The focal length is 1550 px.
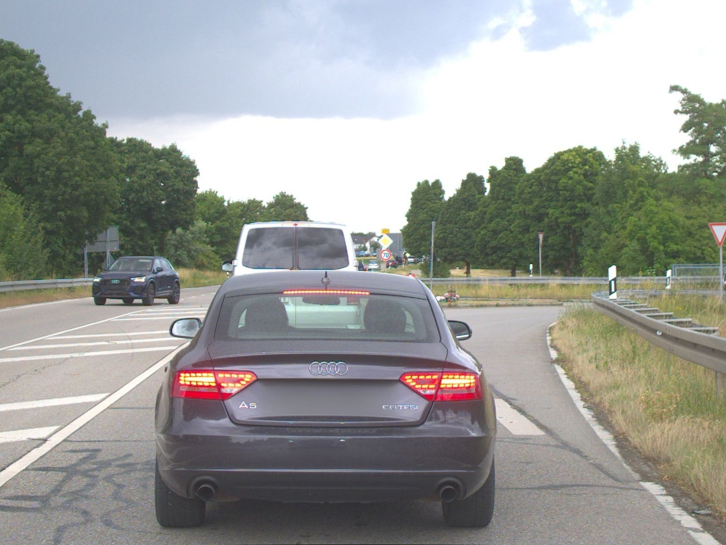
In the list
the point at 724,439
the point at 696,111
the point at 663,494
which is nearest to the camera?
the point at 663,494

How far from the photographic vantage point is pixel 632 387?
618 inches

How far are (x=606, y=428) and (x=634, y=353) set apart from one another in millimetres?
6702

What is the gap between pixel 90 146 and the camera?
73.2 m

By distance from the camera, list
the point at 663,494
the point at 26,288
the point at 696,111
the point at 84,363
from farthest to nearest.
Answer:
the point at 696,111 → the point at 26,288 → the point at 84,363 → the point at 663,494

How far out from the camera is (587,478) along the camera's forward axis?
35.0 feet

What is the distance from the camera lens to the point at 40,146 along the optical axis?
71.8 m

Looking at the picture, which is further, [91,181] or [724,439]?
[91,181]

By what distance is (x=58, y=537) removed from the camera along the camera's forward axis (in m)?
8.31

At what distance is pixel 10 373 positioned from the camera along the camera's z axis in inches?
759

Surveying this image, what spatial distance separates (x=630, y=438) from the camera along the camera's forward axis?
505 inches

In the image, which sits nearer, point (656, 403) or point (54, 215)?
point (656, 403)

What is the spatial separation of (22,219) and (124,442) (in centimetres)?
4882

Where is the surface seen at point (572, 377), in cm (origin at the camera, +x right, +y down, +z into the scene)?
(257, 128, 1912)

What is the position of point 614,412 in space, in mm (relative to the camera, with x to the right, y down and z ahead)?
(2381, 1315, 14732)

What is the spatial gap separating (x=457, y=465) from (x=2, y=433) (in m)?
6.51

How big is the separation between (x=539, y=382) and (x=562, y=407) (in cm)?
301

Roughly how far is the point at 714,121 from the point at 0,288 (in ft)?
140

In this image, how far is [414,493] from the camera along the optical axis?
24.4 ft

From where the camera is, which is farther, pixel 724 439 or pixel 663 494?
pixel 724 439

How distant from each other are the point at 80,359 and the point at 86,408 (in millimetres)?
7181

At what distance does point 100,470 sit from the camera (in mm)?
10777

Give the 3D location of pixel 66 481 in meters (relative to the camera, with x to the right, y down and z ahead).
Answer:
(-1.97, 1.38, 10.32)
